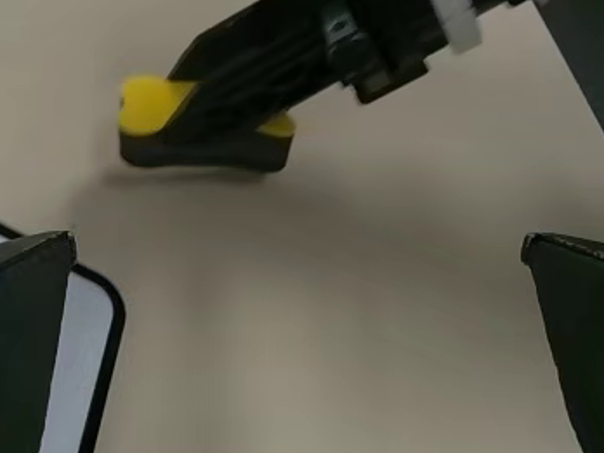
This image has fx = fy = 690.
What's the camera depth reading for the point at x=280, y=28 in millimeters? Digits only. 235
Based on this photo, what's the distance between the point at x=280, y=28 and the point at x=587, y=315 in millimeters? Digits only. 171
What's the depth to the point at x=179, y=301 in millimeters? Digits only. 256
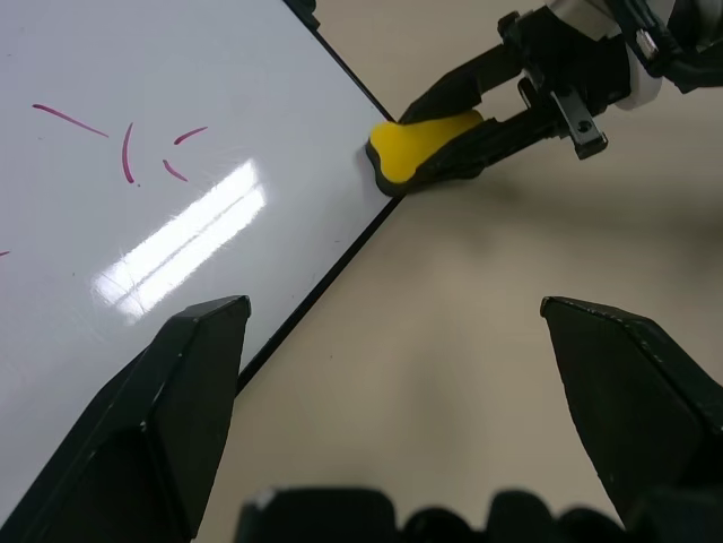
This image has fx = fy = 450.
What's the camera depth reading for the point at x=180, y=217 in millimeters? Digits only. 180
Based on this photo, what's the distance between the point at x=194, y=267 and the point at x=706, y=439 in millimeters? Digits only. 164
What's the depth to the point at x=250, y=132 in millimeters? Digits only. 211
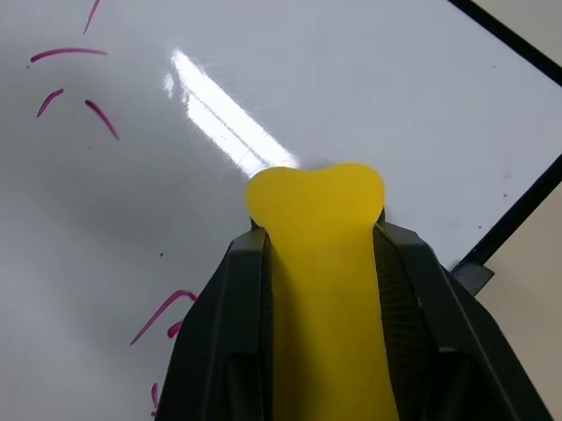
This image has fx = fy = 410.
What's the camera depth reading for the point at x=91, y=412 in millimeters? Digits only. 119
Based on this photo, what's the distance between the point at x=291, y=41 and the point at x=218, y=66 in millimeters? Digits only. 26
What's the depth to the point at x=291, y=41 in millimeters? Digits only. 133
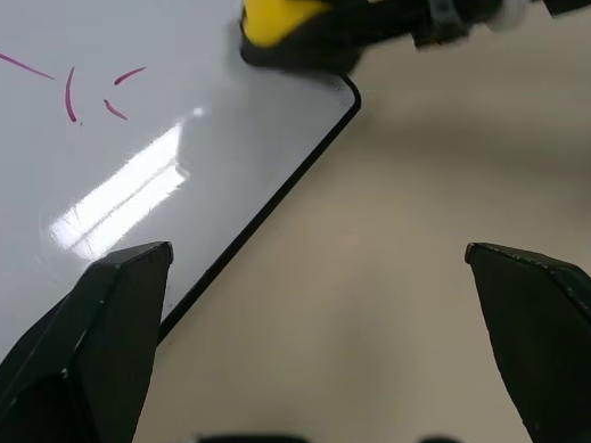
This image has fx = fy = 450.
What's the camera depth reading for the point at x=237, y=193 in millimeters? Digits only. 208
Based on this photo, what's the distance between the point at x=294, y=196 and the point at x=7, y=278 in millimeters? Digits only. 133
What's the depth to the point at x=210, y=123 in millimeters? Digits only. 213
